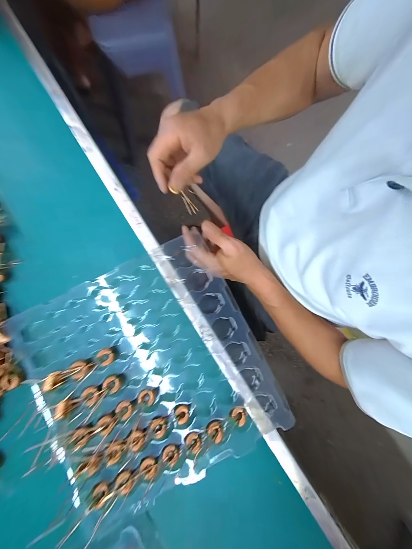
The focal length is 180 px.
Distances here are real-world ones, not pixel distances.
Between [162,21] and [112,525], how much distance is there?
4.063ft

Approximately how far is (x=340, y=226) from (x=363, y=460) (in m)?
1.596

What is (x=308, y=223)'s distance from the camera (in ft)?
0.870

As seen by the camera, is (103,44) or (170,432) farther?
(103,44)

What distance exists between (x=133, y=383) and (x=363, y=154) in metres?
0.375

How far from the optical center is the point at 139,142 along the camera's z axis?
1035mm

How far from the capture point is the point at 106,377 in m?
0.239

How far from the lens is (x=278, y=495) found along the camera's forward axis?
533 mm

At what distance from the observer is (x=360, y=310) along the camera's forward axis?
20.4cm

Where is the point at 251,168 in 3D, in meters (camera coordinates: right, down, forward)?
(0.109, -0.251, 0.431)

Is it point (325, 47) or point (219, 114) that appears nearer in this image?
point (219, 114)

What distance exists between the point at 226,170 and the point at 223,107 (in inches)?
7.25

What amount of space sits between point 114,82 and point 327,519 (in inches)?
67.99

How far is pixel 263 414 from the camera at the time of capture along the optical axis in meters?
0.246

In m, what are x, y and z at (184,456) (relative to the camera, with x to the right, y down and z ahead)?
(-0.027, 0.230, 0.230)

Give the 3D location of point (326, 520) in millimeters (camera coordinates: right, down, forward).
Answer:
(160, 327, 241)

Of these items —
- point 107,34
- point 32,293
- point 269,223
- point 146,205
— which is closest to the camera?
point 32,293

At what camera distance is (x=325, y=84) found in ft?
0.987

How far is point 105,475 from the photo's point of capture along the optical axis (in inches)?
8.95

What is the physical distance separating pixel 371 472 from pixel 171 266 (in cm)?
165.4

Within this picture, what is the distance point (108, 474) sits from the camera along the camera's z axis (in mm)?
227

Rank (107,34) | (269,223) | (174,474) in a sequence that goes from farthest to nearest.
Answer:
(107,34), (269,223), (174,474)
